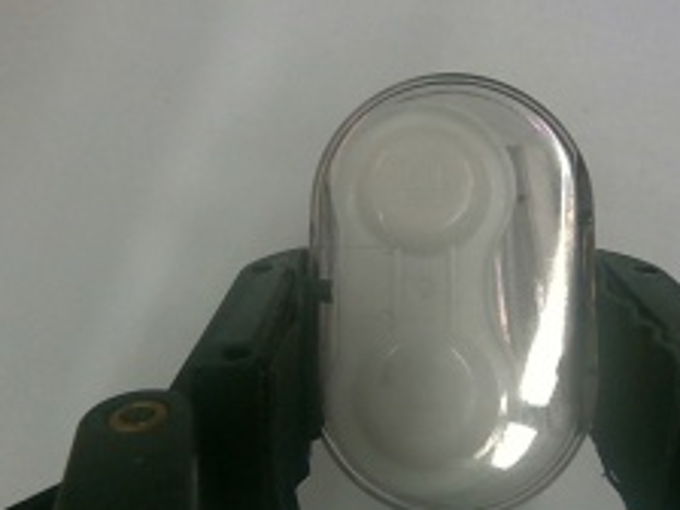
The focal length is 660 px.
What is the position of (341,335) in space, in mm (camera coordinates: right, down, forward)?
(0, 10, 80)

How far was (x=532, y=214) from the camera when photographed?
8.2 cm

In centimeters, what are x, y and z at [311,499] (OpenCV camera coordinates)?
(-0.7, 5.9, 15.8)

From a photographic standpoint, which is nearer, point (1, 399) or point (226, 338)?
point (226, 338)

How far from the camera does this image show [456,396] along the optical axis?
7.5 cm

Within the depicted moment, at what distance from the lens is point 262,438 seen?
73 millimetres

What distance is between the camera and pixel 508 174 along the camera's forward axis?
0.269 ft

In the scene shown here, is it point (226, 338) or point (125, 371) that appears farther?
point (125, 371)

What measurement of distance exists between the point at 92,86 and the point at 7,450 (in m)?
0.104

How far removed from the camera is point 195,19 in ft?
0.652

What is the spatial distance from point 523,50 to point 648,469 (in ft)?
0.432

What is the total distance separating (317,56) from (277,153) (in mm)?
31

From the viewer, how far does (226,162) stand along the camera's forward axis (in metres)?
0.185

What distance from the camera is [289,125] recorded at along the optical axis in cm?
18.4

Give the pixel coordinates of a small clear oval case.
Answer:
(450,295)

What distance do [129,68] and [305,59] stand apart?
0.052 m

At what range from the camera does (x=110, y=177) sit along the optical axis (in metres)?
0.190
